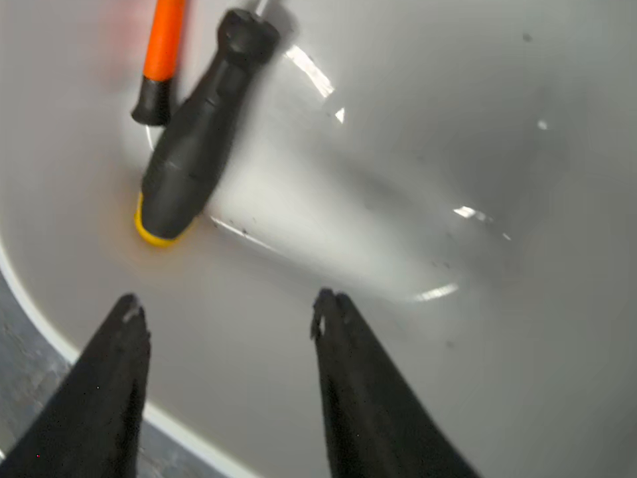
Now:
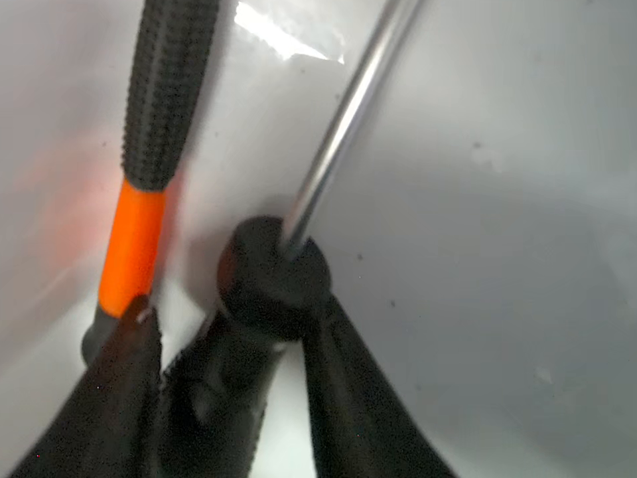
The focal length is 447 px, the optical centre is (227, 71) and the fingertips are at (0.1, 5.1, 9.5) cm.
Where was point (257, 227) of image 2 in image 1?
[231, 10]
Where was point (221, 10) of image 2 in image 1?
out of view
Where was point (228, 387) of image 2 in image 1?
[220, 97]
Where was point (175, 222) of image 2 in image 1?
[184, 28]
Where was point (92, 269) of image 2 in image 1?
[137, 61]
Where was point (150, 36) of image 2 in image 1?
out of view
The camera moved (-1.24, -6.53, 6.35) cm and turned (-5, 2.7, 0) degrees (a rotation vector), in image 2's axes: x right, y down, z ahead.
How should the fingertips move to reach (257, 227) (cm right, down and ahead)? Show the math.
Same point in image 1: (231, 10)
Lens distortion: small
Without the rotation = (231, 10) rotated by (5, -2.7, 0) degrees = (210, -30)
Shift in y = -30 - 227 = -257 px
Pixels from centre = -30 - 71 = -101 px
Depth = (focal length * move down - pixels from centre * move ahead) / shift = (447 * (-6.53) - (-101) * 6.35) / (-257) = (-2918.91 - (-641.35)) / (-257) = -2277.56 / (-257) = 8.9 cm
Right of the camera ≈ 0.6 cm
Down from the camera ≈ 2.9 cm
From the fingertips = (right, down, depth) - fingertips = (0.6, 2.9, 8.9) - (0.1, 5.1, 9.5) = (0.5, -2.2, -0.6) cm
Would closing now pinch that exact spot? no
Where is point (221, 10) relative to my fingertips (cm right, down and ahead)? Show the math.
Same point in image 1: out of view, so can't triangulate
Depth ≈ 9.1 cm
Right of the camera = (x - centre x) * depth / focal length = (221 - 227) * 9.1 / 447 = -0.1 cm
Down from the camera = (y - centre y) * depth / focal length = (10 - 71) * 9.1 / 447 = -1.2 cm
From the fingertips = (right, down, depth) - fingertips = (-0.1, -1.2, 9.1) - (0.1, 5.1, 9.5) = (-0.2, -6.3, -0.4) cm
Would closing now pinch that exact spot? no
